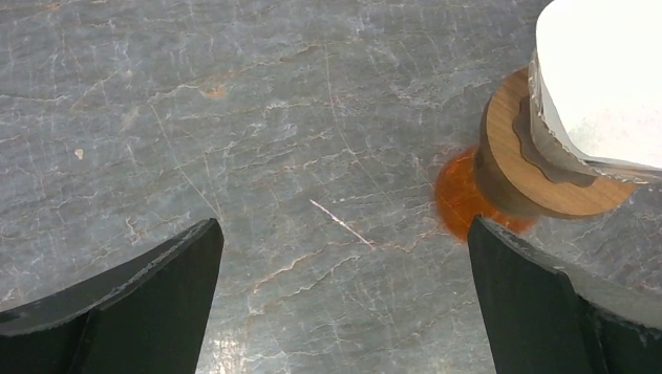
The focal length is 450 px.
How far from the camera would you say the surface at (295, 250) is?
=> The surface at (295, 250) has a depth from the camera of 37.8 centimetres.
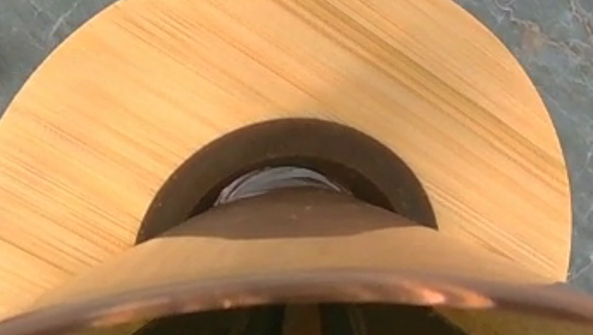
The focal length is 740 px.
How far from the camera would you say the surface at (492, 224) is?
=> The surface at (492, 224) has a depth from the camera of 15.2 centimetres.
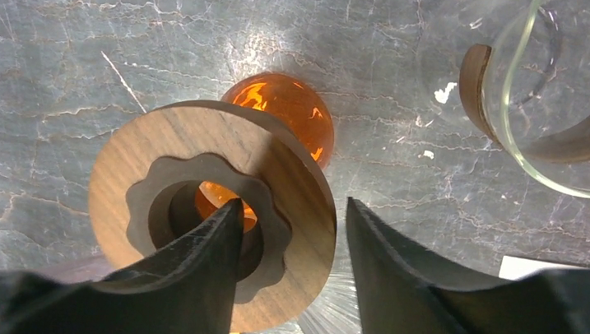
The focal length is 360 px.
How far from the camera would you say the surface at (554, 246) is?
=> The surface at (554, 246) has a depth from the camera of 26.4 centimetres.
